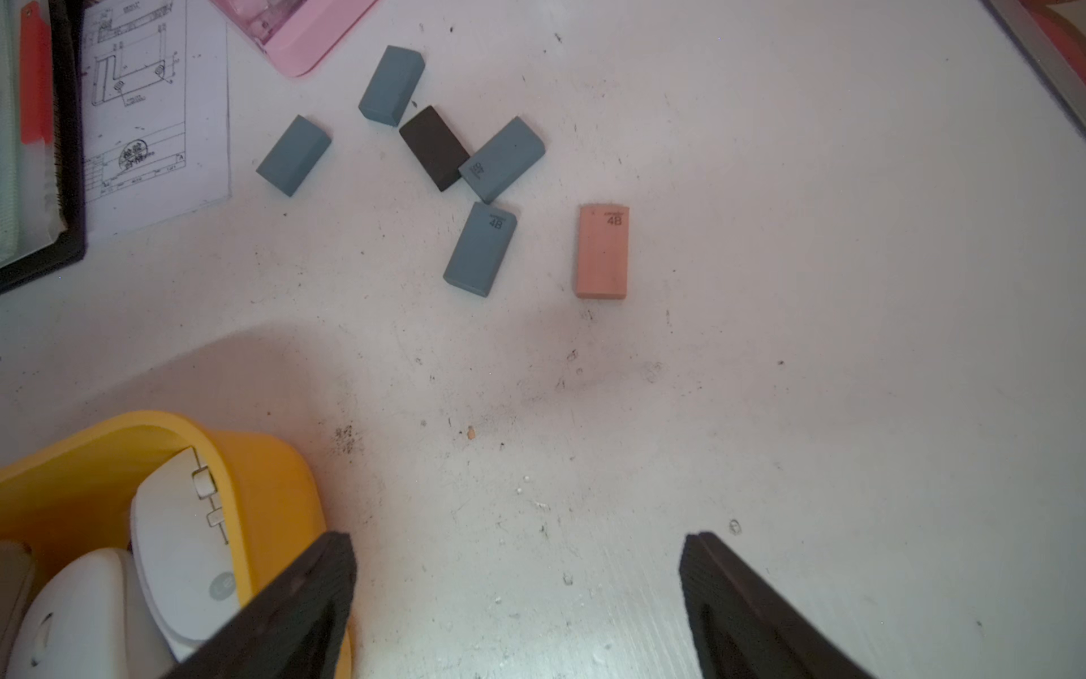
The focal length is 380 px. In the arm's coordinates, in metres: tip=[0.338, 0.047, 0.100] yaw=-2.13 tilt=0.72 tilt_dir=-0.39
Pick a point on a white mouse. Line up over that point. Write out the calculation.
White mouse: at (179, 529)
Spot straight below the gripper: (558, 501)
Error right in the picture ≈ -0.158 m
Error up in the picture ≈ -0.009 m
Picture right, in the arm's axes = (cos(yaw), sin(yaw)) = (cos(-2.13), sin(-2.13)) = (-0.531, -0.848)
Picture up, in the arm's axes = (-sin(yaw), cos(yaw)) = (0.848, -0.531)
Move = error right × picture right + error up × picture up = -0.158 × (-0.531, -0.848) + (-0.009) × (0.848, -0.531) = (0.076, 0.139) m
Goal = tip + move = (0.338, 0.047) + (0.076, 0.139) = (0.414, 0.186) m
Length of the move = √(0.076² + 0.139²) = 0.158 m
Lined up before the move (within 0.02 m)? 0.158 ≥ 0.02, so no
